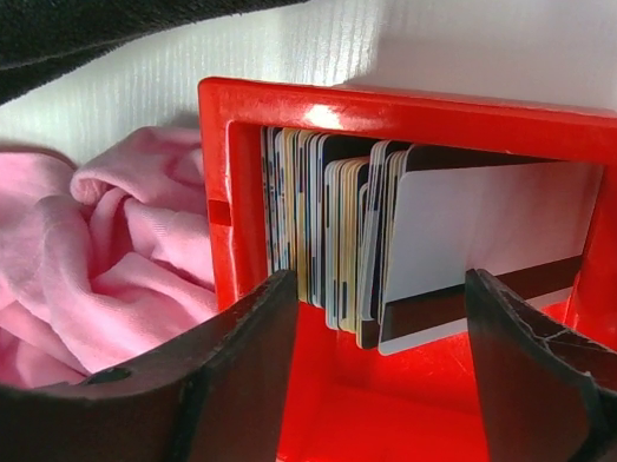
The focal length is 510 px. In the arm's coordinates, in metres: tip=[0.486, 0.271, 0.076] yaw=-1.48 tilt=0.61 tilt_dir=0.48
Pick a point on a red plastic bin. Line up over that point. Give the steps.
Red plastic bin: at (382, 420)
Going straight down, the gripper lands at: (380, 278)
Offset right in the image: about -0.014 m
Offset up in the image: about -0.096 m
Image right, in the arm's axes = (cos(yaw), sin(yaw)) = (cos(-1.48), sin(-1.48)) = (0.091, -0.996)
Image up, in the arm's axes = (-sin(yaw), cos(yaw)) = (0.996, 0.091)
Move = offset right * image right + offset up * image up = -0.014 * (0.091, -0.996) + (-0.096) * (0.996, 0.091) = (-0.097, 0.005) m
Goal = tip + move = (0.486, 0.271) + (-0.097, 0.005) = (0.389, 0.276) m
Length of the move = sqrt((-0.097)^2 + 0.005^2) = 0.097 m
Lined up before moving (within 0.02 m)? 0.097 >= 0.02, so no
